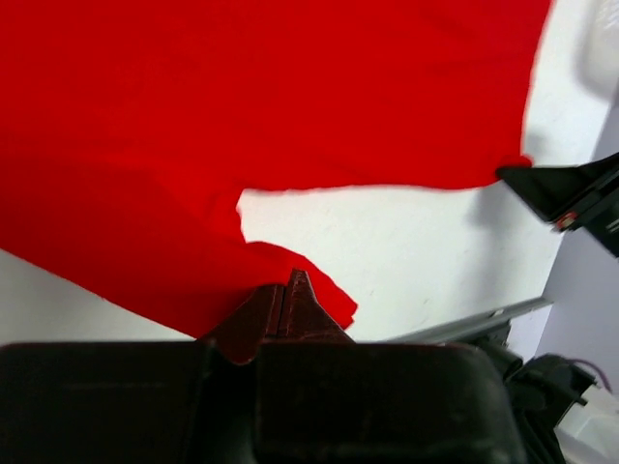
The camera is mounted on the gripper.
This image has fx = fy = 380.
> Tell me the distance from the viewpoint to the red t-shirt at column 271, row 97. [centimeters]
26.8 cm
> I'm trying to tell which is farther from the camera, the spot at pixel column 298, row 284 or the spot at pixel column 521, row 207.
the spot at pixel column 521, row 207
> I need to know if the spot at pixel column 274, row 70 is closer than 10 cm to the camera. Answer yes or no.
no
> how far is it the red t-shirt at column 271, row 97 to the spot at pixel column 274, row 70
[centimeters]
1.8 cm
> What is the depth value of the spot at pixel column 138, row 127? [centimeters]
22.6 cm
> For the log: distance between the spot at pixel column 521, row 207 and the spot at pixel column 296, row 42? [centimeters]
45.1 cm
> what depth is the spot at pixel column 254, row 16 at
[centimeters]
24.2 cm
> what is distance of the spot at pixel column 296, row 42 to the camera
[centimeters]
26.3 cm
